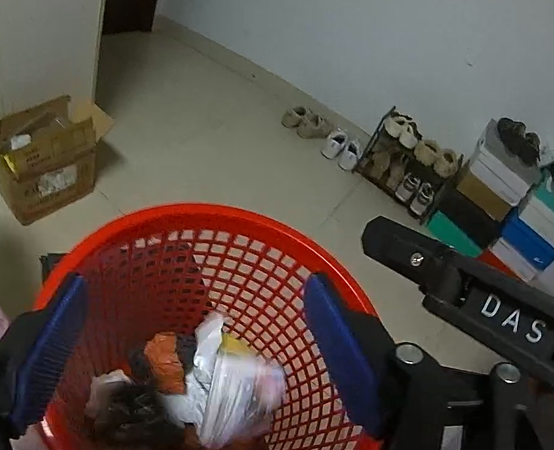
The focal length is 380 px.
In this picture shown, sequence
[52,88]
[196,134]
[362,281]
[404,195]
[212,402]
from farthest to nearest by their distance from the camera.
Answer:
[404,195] → [196,134] → [362,281] → [52,88] → [212,402]

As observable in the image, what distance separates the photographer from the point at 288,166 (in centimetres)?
150.8

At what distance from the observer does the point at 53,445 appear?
4.48 inches

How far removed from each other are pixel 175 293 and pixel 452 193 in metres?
1.449

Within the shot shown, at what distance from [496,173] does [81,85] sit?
154.3 centimetres

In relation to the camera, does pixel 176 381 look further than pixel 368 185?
No

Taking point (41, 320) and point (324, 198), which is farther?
point (324, 198)

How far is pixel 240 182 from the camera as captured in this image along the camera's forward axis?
4.381ft

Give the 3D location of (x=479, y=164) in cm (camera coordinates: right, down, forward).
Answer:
(84.5, -21.6, 137.4)

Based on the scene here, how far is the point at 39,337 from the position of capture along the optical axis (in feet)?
0.243

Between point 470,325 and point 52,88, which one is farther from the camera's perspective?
point 52,88

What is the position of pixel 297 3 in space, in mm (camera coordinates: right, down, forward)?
(149, -1063, 1617)

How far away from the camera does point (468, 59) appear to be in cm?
136.9

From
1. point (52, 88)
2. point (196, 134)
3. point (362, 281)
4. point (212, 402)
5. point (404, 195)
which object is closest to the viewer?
point (212, 402)

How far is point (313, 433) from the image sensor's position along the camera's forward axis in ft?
0.751

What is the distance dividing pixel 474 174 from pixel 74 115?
1.481 metres

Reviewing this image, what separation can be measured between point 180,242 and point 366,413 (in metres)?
0.193

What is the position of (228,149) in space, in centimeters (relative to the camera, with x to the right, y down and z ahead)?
(-18.5, -29.1, 143.9)

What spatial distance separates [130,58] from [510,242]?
2.018 meters

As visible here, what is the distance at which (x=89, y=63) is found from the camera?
0.896 metres

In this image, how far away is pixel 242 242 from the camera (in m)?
0.272

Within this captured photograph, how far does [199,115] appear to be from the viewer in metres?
1.533

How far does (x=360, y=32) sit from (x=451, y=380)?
5.790 feet
